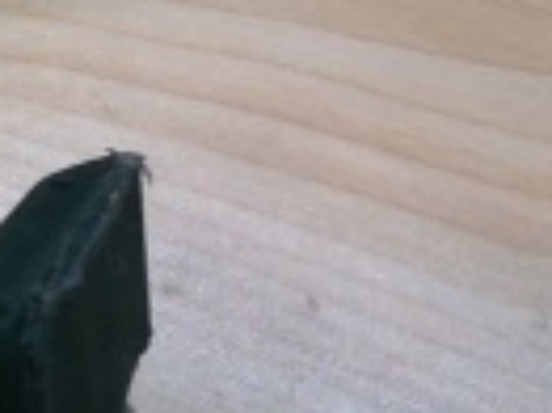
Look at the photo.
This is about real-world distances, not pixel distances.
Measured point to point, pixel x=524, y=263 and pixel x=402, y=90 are 4 centimeters apart.
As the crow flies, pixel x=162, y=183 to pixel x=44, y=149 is 2 centimeters.
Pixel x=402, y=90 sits 16 centimeters from the camera.
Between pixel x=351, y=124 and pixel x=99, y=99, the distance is 4 centimeters.
